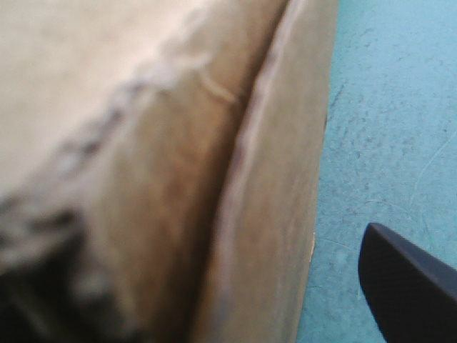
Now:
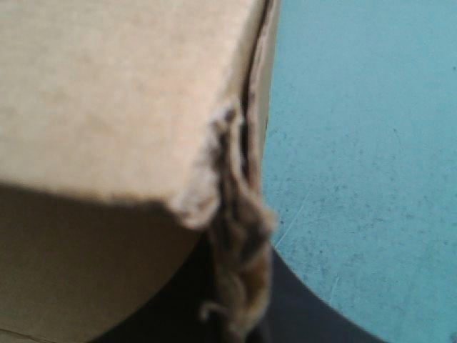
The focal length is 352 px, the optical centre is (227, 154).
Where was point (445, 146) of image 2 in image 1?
out of view
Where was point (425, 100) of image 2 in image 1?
out of view
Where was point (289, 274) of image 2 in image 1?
on the gripper
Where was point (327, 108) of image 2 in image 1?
out of view
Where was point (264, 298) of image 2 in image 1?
on the gripper
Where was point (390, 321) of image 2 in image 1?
out of view
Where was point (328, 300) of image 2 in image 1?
out of view
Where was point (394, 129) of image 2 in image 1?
out of view
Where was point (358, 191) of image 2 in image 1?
out of view
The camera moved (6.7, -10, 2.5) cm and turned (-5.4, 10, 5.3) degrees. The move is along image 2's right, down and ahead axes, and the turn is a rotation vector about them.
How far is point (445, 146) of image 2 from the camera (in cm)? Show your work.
Same point in image 1: out of view, so can't triangulate
Depth by eye ≈ 27.1 cm
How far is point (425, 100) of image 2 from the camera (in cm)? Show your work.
Same point in image 1: out of view, so can't triangulate
Depth by eye ≈ 29.2 cm
